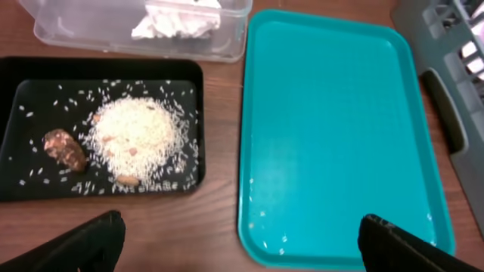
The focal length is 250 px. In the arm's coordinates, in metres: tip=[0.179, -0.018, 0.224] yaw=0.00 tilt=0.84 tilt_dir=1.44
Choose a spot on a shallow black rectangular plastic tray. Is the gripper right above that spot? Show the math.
Shallow black rectangular plastic tray: at (32, 75)
Going straight down, the gripper lands at: (214, 230)
Gap right in the image ~ -0.262 m
Gap up in the image ~ 0.195 m
Image right, in the arm's axes = (cos(yaw), sin(yaw)) = (cos(0.00), sin(0.00)) = (1.000, 0.000)
Image up, in the arm's axes = (-sin(yaw), cos(yaw)) = (0.000, 1.000)
Move = gap right * image right + gap up * image up = -0.262 * (1.000, 0.000) + 0.195 * (0.000, 1.000) = (-0.262, 0.195) m
New position = tip + move = (0.179, -0.018) + (-0.262, 0.195) = (-0.083, 0.177) m
Distance to move = sqrt((-0.262)**2 + 0.195**2) = 0.327 m
Lined up (within 0.02 m)? 0.327 >= 0.02, so no
